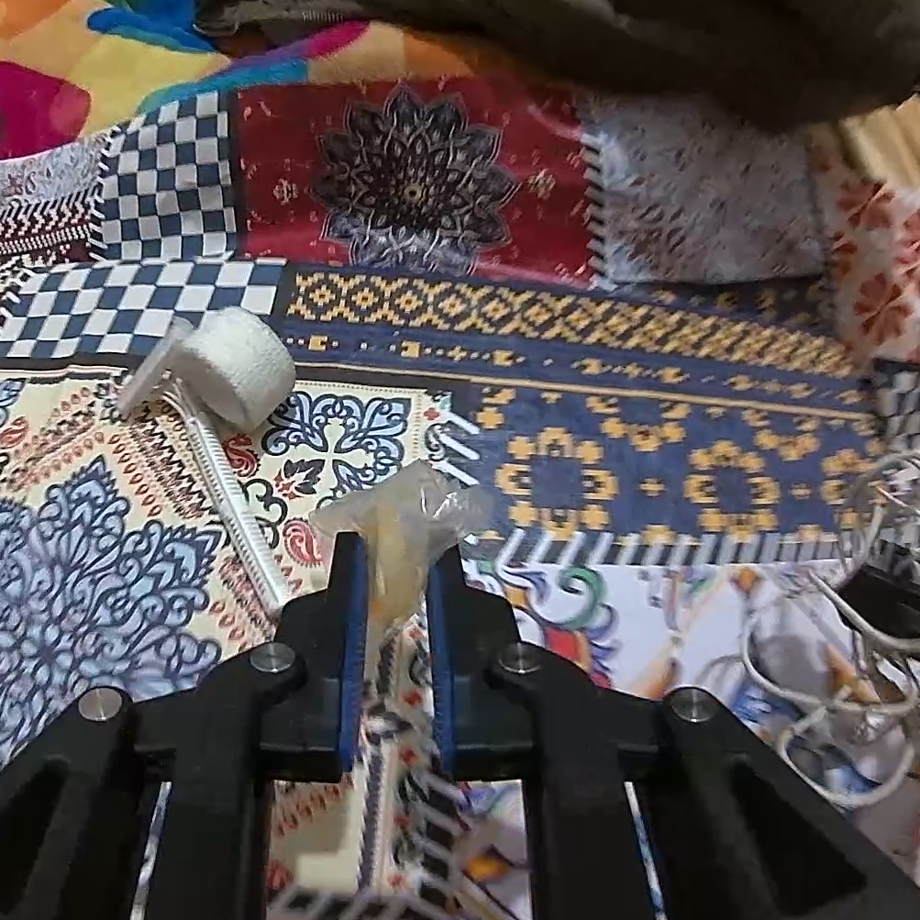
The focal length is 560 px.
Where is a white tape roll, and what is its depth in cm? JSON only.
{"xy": [238, 369], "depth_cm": 16.7}
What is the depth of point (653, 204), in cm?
27.2
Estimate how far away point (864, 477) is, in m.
0.19
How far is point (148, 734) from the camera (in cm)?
6.5
